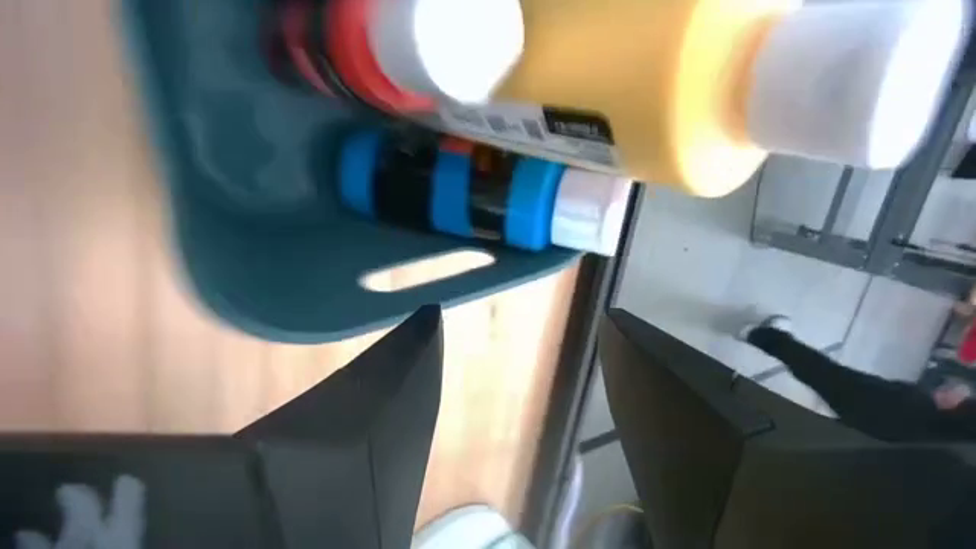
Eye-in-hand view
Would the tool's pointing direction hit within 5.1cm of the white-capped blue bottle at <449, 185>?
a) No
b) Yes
b)
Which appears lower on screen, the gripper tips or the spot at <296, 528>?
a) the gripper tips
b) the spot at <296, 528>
b)
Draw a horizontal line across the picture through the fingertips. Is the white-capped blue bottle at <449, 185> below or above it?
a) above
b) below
a)
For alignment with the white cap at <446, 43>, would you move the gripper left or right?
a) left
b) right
a)
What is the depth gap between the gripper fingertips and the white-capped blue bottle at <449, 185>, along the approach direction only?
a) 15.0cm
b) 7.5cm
b)
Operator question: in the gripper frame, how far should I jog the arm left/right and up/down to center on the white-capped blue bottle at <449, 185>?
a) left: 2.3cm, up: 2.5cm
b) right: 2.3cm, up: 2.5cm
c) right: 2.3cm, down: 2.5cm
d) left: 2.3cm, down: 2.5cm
a)
